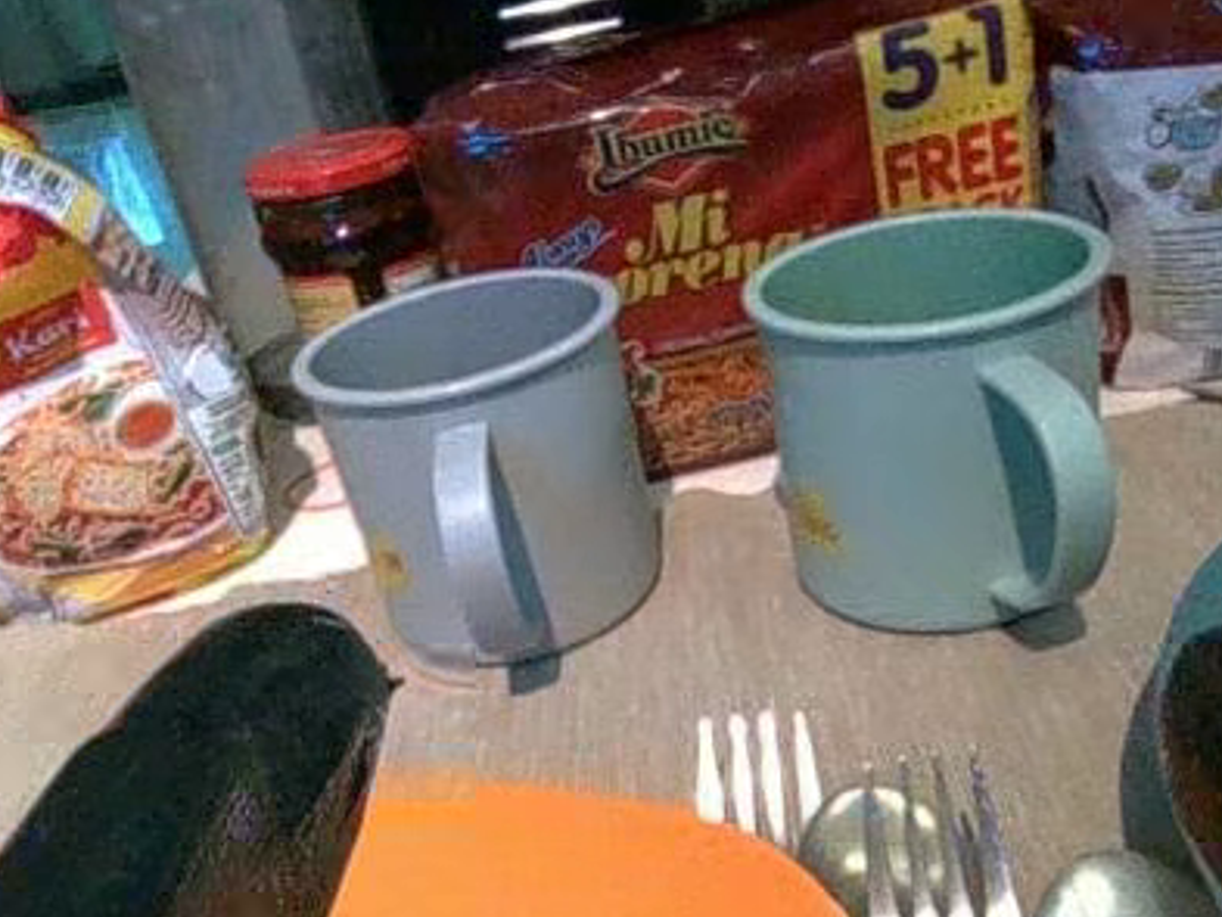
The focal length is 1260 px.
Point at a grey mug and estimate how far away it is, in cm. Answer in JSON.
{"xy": [471, 399], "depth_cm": 28.4}
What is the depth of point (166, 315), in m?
0.39
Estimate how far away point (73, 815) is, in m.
0.07
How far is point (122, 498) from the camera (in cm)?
38.3
